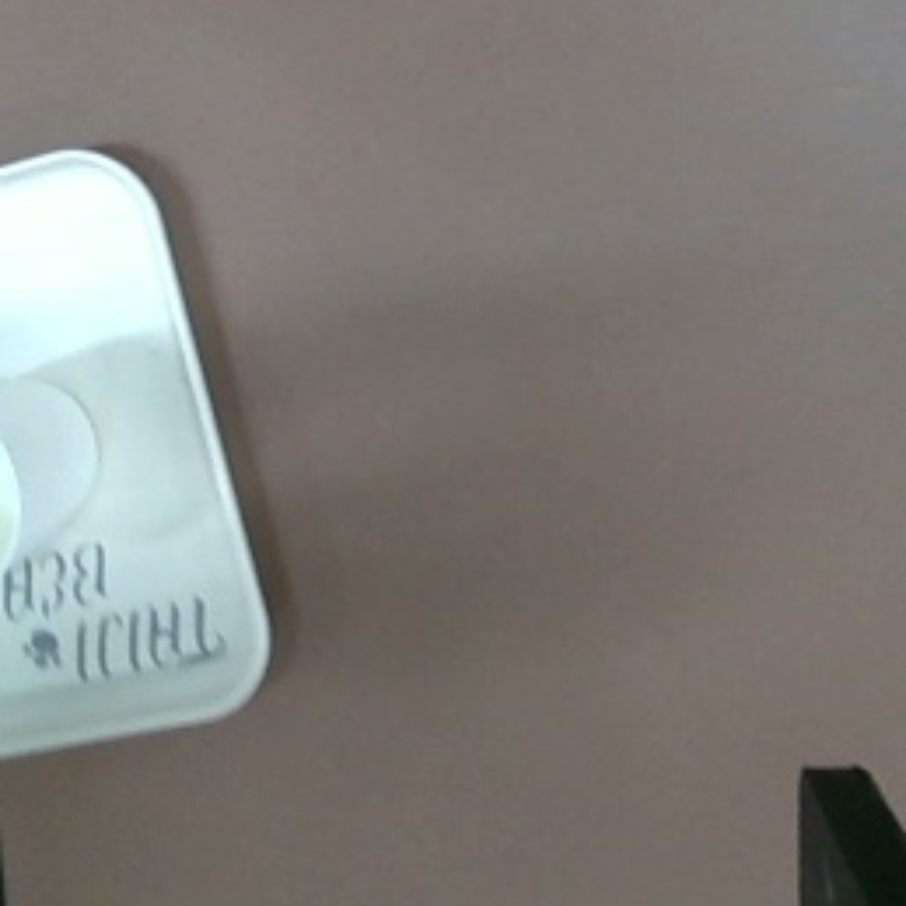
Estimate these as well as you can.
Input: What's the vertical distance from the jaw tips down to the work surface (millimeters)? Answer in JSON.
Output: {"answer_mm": 325}
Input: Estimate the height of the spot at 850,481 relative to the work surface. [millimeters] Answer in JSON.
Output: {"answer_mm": 0}
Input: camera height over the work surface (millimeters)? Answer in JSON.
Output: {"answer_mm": 478}
